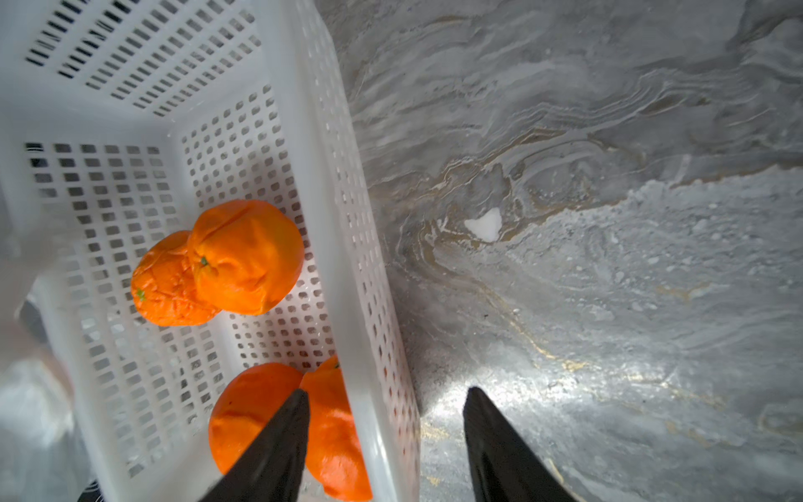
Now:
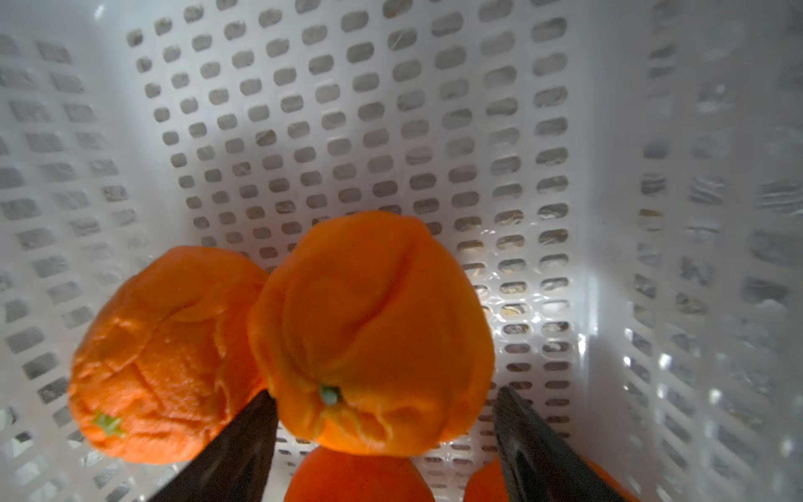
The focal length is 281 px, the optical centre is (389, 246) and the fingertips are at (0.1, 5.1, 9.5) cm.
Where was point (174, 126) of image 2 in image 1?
[197, 177]
